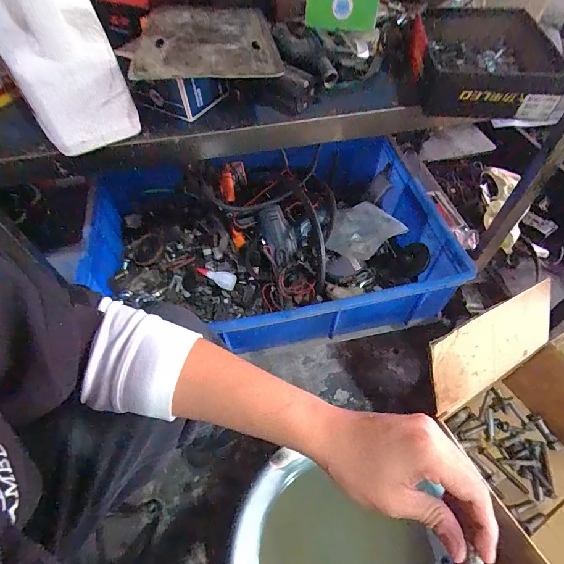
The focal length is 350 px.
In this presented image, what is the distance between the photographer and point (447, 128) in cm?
144.4

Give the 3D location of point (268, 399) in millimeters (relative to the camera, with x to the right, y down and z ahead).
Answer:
(-11, 95, 282)

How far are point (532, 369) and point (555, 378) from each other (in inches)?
1.69

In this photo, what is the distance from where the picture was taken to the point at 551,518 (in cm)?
70.2

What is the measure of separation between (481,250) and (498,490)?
511 mm

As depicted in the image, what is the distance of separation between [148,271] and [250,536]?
54.7cm

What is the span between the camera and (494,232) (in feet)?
2.561

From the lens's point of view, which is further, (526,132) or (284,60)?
(526,132)

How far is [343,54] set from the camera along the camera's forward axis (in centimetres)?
45.0

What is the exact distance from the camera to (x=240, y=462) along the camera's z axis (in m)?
0.767

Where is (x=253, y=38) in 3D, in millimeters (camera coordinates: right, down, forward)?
(-37, -322, 461)

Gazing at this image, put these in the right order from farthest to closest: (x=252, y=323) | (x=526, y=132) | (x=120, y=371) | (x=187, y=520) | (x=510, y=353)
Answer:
1. (x=526, y=132)
2. (x=187, y=520)
3. (x=510, y=353)
4. (x=252, y=323)
5. (x=120, y=371)

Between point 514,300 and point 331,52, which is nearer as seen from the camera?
point 331,52

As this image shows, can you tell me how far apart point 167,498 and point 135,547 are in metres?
0.095

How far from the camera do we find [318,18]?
468 millimetres

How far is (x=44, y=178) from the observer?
0.450m

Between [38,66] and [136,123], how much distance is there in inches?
4.20

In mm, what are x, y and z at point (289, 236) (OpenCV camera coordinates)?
(15, -97, 738)

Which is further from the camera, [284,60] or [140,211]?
[140,211]

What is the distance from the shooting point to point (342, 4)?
17.60 inches

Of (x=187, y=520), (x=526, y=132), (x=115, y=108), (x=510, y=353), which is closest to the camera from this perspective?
(x=115, y=108)

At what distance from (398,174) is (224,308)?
1.693 ft

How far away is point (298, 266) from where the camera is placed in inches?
26.59
